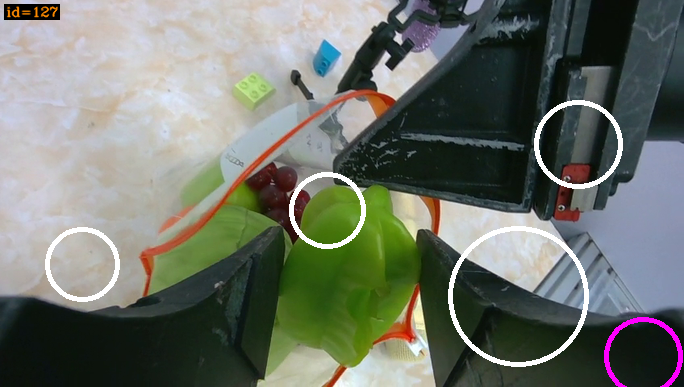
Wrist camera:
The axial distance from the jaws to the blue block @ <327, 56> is 37.7 cm.
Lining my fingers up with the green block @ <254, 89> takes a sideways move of 11.4 cm left.
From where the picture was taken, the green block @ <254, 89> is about 42.4 cm away.
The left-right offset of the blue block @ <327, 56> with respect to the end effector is 2.9 cm left.
